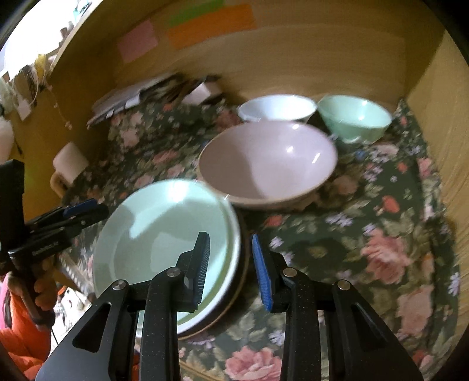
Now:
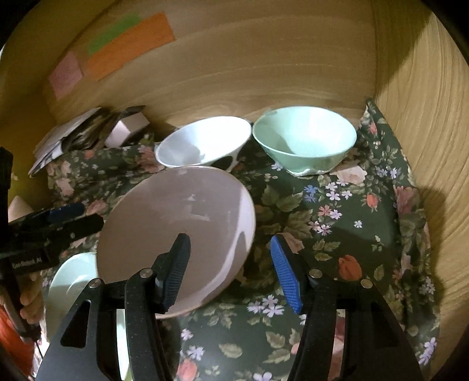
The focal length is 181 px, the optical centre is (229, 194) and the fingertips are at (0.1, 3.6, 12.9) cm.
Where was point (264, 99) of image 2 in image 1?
[323, 86]
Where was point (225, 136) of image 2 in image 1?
[294, 109]
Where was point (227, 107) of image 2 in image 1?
[293, 88]
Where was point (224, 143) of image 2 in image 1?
[294, 113]
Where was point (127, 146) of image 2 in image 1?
[206, 106]
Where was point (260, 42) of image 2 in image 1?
[324, 42]
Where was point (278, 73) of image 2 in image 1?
[336, 68]
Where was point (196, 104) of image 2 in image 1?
[268, 82]
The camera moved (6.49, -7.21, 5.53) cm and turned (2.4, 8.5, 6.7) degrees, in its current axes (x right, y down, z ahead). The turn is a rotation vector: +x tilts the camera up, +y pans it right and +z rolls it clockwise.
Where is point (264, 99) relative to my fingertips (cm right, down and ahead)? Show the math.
Same point in image 1: (323, 86)
Lens distortion: too large to triangulate
Estimated depth ~ 26.8 cm
Right of the camera ~ 5.7 cm
Down from the camera ~ -15.8 cm
From the fingertips = (right, down, depth) - fingertips = (5.7, -15.8, 26.8) - (0.1, 3.6, 12.9) = (5.6, -19.4, 13.9) cm
Is that point where the fingertips would close? no
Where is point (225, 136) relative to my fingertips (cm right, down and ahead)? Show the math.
Same point in image 1: (294, 109)
Lens distortion: too large to triangulate
Estimated depth ~ 29.3 cm
Right of the camera ~ -0.7 cm
Down from the camera ~ -9.7 cm
From the fingertips = (right, down, depth) - fingertips = (-0.7, -9.7, 29.3) - (0.1, 3.6, 12.9) = (-0.8, -13.3, 16.4) cm
Is that point where the fingertips would close? no
